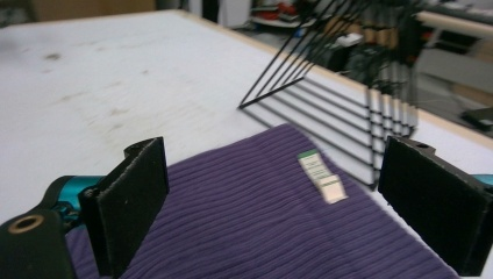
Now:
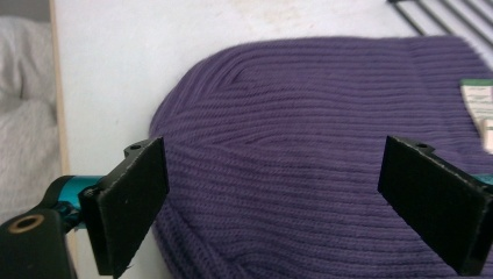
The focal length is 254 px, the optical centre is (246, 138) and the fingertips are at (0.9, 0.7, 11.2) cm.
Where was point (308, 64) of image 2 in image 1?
[178, 186]
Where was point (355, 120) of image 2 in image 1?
[227, 218]
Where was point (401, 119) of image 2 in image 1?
[263, 202]
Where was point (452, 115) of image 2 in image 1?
[299, 184]
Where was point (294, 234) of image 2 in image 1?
out of view
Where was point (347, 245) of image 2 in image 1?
out of view
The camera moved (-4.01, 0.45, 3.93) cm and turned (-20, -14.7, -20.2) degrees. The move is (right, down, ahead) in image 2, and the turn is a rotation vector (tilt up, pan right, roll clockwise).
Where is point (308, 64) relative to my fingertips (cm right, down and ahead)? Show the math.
In image 1: (178, 186)
Lens distortion: small
With the camera's turn undone = (178, 186) rotated by (20, 14.7, 20.2) degrees = (247, 83)
Parallax in x = 247 - 308 = -61 px
Pixels from centre = 247 - 246 = 1 px
Depth = (focal length * move right - pixels from centre * move ahead) / parallax = (254 * (-4.01) - 1 * 3.93) / (-61) = (-1018.54 - 3.93) / (-61) = -1022.47 / (-61) = 16.8 cm
Right of the camera = (x - centre x) * depth / focal length = (308 - 246) * 16.8 / 254 = 4.1 cm
Down from the camera = (y - centre y) * depth / focal length = (64 - 138) * 16.8 / 254 = -4.9 cm
From the fingertips = (right, down, depth) - fingertips = (4.1, -4.9, 16.8) - (0.9, 0.7, 11.2) = (3.2, -5.6, 5.6) cm
Would the fingertips close on that exact spot? no
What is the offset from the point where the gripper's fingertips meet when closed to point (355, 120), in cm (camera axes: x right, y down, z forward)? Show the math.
In image 1: (227, 218)
Lens distortion: small
With the camera's turn undone = (227, 218) rotated by (20, 14.7, 20.2) degrees = (281, 129)
Parallax in x = 281 - 355 = -74 px
Pixels from centre = 281 - 246 = 35 px
Depth = (focal length * move right - pixels from centre * move ahead) / parallax = (254 * (-4.01) - 35 * 3.93) / (-74) = (-1018.54 - 137.55) / (-74) = -1156.09 / (-74) = 15.6 cm
Right of the camera = (x - centre x) * depth / focal length = (355 - 246) * 15.6 / 254 = 6.7 cm
Down from the camera = (y - centre y) * depth / focal length = (120 - 138) * 15.6 / 254 = -1.1 cm
From the fingertips = (right, down, depth) - fingertips = (6.7, -1.1, 15.6) - (0.9, 0.7, 11.2) = (5.8, -1.8, 4.4) cm
Would the fingertips close on that exact spot? no
